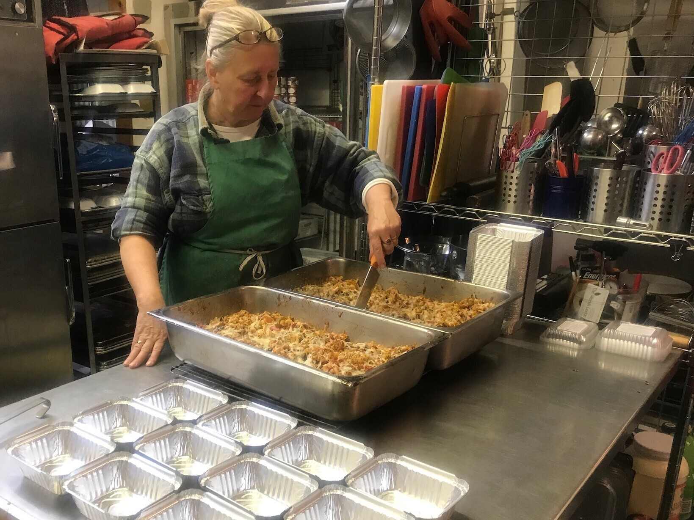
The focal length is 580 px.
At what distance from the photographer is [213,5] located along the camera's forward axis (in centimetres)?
152

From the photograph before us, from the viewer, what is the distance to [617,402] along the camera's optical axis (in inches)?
47.7

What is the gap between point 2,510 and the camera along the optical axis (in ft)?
2.78

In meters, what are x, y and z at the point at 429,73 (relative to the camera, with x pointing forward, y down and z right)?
(2.05, -0.66, 0.29)

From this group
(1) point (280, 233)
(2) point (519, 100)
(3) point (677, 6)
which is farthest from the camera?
(2) point (519, 100)

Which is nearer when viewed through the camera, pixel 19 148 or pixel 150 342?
pixel 150 342

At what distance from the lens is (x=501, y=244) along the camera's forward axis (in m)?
1.52

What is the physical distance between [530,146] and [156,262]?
1.08 m

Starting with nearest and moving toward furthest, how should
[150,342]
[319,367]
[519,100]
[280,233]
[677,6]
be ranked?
[319,367]
[150,342]
[280,233]
[677,6]
[519,100]

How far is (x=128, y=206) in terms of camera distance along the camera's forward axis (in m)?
1.47

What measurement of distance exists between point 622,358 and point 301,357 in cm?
81

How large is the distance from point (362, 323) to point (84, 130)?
235 cm

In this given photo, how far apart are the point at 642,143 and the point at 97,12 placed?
2798 mm

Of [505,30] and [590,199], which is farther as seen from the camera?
[505,30]

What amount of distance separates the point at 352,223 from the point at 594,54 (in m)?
1.17

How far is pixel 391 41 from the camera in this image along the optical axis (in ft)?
6.31

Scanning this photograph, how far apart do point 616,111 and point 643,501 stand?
118 cm

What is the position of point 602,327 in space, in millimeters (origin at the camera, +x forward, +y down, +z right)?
(1660, 192, 728)

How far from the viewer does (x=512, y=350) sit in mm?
1469

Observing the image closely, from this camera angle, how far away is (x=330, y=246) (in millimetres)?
3076

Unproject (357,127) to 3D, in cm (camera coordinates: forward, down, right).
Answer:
(237, -54, 4)

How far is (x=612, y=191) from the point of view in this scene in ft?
4.90

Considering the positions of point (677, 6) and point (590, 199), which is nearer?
point (590, 199)
